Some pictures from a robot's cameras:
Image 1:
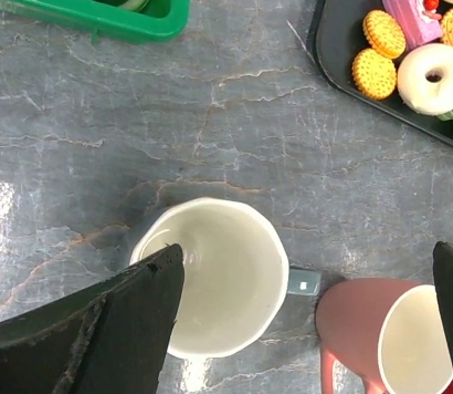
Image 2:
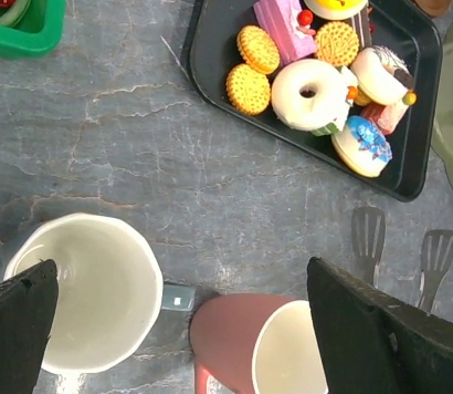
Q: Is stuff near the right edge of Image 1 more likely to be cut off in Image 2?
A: No
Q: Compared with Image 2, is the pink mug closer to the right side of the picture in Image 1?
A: Yes
